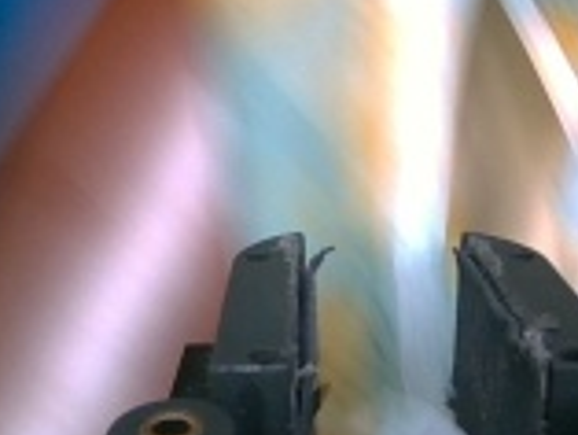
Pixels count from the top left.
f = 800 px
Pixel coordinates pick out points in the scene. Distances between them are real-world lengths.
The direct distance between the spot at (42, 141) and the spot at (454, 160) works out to 9 cm.
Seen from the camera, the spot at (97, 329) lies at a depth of 16 cm.
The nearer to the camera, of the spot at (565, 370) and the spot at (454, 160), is the spot at (565, 370).
